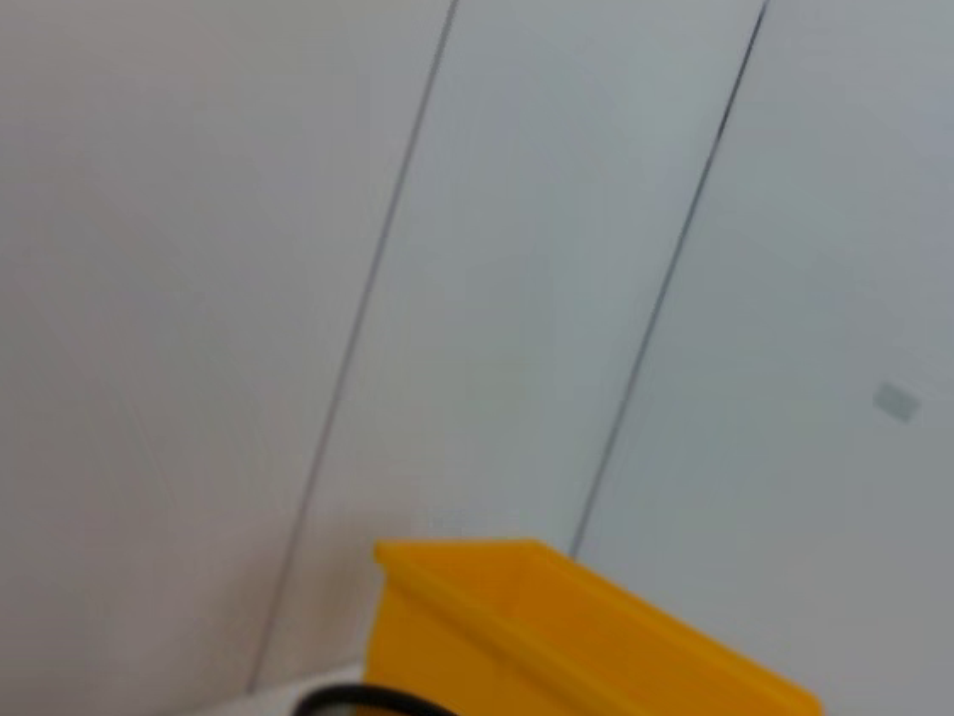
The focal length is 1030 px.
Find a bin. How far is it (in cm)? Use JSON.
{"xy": [583, 647], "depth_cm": 57.8}
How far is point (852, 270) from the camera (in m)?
0.80
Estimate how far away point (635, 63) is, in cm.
70.6
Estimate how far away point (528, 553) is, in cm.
60.6
